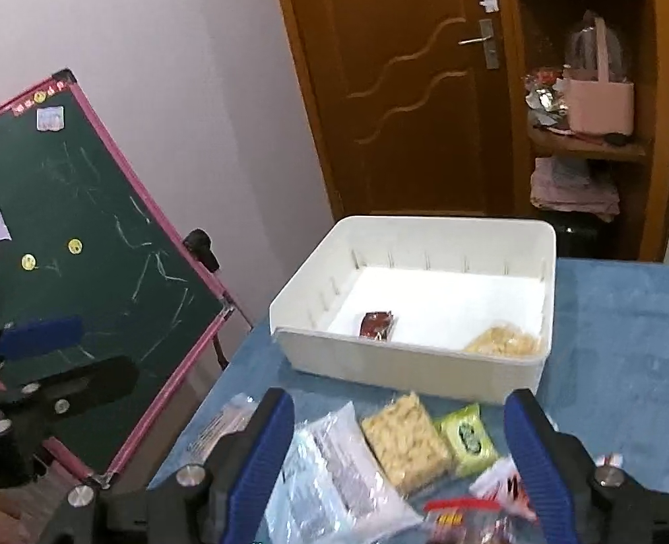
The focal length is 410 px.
- the spot at pixel (401, 539) distance from viewpoint (m): 0.29
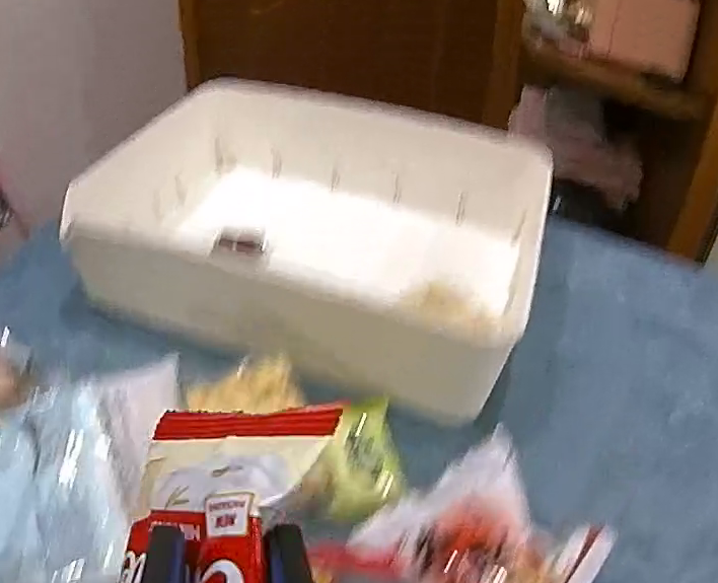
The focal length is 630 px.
- the spot at pixel (490, 94) distance from viewpoint (m): 1.50
